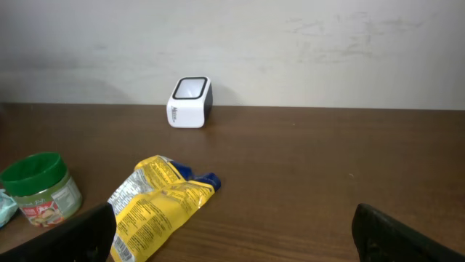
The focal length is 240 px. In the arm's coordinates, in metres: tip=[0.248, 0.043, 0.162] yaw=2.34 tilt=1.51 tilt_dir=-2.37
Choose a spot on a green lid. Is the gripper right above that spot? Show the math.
Green lid: pixel (36, 172)
Going straight down, the gripper lands: below the image
Error right in the image: about -0.262 m
Error up in the image: about 0.175 m
Image right, in the arm's axes = (cos(yaw), sin(yaw)) = (cos(2.34), sin(2.34)) = (-0.696, 0.718)
Image up, in the arm's axes = (-sin(yaw), cos(yaw)) = (-0.718, -0.696)
Move = error right * image right + error up * image up = -0.262 * (-0.696, 0.718) + 0.175 * (-0.718, -0.696) = (0.057, -0.310) m
Target = tip + move = (0.248, 0.043) + (0.057, -0.310) = (0.305, -0.267) m
Distance to move = sqrt(0.057^2 + (-0.310)^2) = 0.315 m
Lined up (within 0.02 m)? 0.315 >= 0.02, so no
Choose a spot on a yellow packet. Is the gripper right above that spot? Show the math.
Yellow packet: pixel (160, 196)
Going straight down, the gripper lands: below the image
Error right in the image: about -0.108 m
Error up in the image: about 0.173 m
Image right, in the arm's axes = (cos(yaw), sin(yaw)) = (cos(2.34), sin(2.34)) = (-0.696, 0.718)
Image up, in the arm's axes = (-sin(yaw), cos(yaw)) = (-0.718, -0.696)
Move = error right * image right + error up * image up = -0.108 * (-0.696, 0.718) + 0.173 * (-0.718, -0.696) = (-0.049, -0.198) m
Target = tip + move = (0.248, 0.043) + (-0.049, -0.198) = (0.199, -0.155) m
Distance to move = sqrt((-0.049)^2 + (-0.198)^2) = 0.204 m
Lined up (within 0.02 m)? 0.204 >= 0.02, so no
